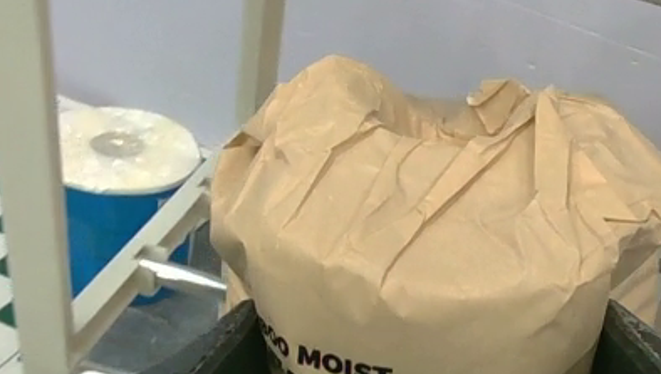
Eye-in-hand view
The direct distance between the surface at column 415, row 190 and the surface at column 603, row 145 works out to 4.0 centimeters.
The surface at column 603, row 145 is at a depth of 13.5 centimeters.
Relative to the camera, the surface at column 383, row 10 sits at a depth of 58.7 centimeters.
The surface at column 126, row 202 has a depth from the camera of 49.4 centimeters.
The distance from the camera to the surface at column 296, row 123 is 13.9 centimeters.
